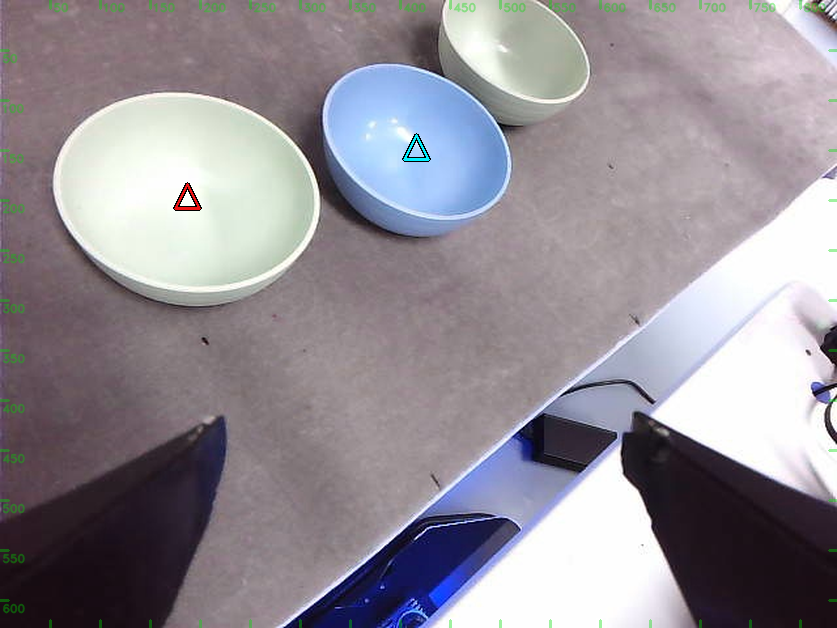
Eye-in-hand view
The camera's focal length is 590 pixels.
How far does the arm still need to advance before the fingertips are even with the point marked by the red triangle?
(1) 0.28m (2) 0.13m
1
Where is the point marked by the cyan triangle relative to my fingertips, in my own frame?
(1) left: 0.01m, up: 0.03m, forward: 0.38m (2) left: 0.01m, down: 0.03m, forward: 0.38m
1
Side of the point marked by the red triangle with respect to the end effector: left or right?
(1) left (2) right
1
